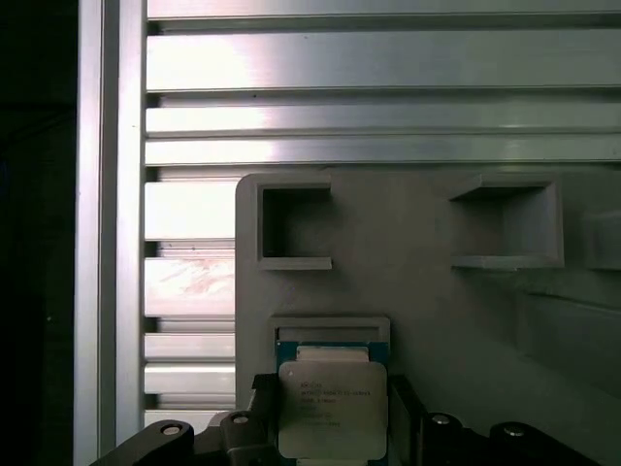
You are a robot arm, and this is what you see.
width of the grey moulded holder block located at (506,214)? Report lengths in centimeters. It measures about 5.0cm.
